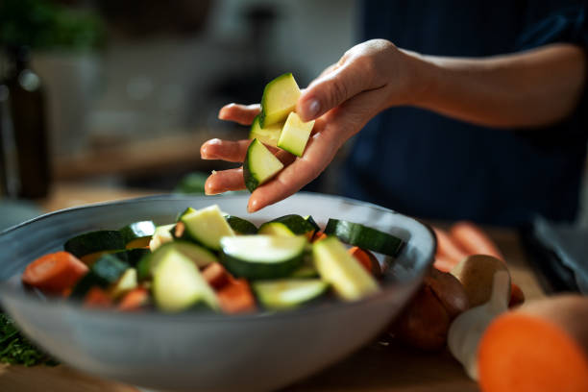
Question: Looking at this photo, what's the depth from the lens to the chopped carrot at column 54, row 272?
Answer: About 43.0 centimetres

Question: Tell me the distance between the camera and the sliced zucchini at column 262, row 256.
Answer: About 41.7 centimetres

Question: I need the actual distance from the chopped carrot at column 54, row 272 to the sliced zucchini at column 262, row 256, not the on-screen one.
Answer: About 12.3 centimetres

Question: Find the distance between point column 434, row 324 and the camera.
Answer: About 45.8 centimetres

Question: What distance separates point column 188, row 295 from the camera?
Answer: About 38.1 centimetres

